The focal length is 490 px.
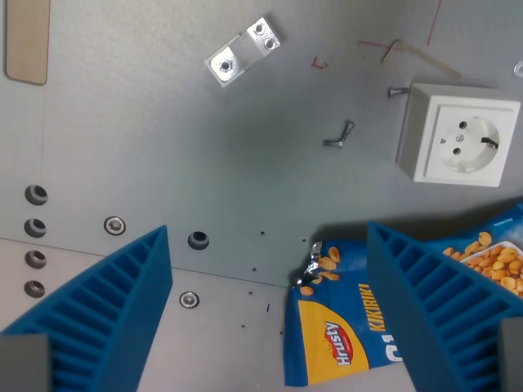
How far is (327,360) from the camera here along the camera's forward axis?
1.419ft

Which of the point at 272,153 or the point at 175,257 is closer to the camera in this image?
the point at 272,153

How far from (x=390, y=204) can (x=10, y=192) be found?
1.037ft

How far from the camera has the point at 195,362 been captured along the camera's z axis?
1.567ft

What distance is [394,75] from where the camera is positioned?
37.2 cm

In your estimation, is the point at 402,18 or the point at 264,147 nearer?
the point at 402,18

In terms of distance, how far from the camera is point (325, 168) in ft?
1.320

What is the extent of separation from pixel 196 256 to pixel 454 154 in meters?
0.227

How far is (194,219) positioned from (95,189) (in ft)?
0.274

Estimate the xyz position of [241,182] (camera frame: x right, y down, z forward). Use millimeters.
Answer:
(-19, -16, 407)

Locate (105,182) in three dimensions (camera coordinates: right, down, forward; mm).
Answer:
(-131, -16, 407)

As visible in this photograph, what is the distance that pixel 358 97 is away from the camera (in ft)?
1.242

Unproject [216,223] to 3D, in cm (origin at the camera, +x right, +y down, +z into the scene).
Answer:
(-4.1, 1.9, 42.2)

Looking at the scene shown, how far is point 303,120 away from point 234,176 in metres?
0.073

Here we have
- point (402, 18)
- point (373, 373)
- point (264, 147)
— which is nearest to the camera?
point (402, 18)

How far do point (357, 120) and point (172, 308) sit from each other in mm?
234

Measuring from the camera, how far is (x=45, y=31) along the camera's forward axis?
1.175 ft

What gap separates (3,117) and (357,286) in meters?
0.307

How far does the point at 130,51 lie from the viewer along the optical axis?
0.363m

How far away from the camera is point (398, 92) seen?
376 millimetres

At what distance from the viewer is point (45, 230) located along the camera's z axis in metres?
0.426

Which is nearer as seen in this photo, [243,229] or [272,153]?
[272,153]

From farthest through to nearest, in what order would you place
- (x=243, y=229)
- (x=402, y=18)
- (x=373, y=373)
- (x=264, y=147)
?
1. (x=373, y=373)
2. (x=243, y=229)
3. (x=264, y=147)
4. (x=402, y=18)
